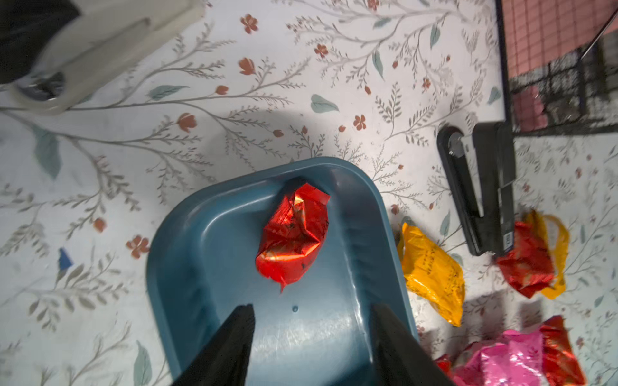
How far left or right of the fingertips is the black stapler (metres)? A rough figure will do. Answer: right by 0.21 meters
fingertips to the red sachet at pixel (297,227), forward component along the tool axis only (metres)? A rough figure will do. Answer: 0.09 meters
fingers to the orange-yellow foil sachet at pixel (432,272) how far
(Unit: metres) A rough figure will do. Answer: 0.17 meters
distance left right from fingers to the red sachet at pixel (297,227) (metres)? A rough figure will do. Answer: left by 0.01 meters
